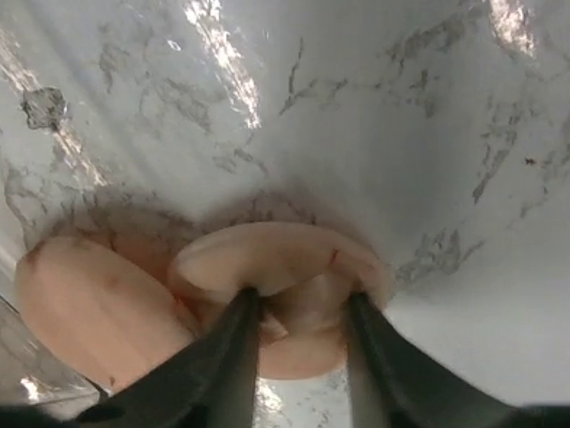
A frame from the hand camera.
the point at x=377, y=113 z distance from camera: 11.6 centimetres.
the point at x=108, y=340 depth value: 14.6 centimetres.
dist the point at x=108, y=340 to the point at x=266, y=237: 5.1 centimetres.
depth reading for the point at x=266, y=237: 13.0 centimetres.
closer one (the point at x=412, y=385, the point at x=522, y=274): The point at x=412, y=385.
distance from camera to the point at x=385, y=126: 11.8 centimetres.
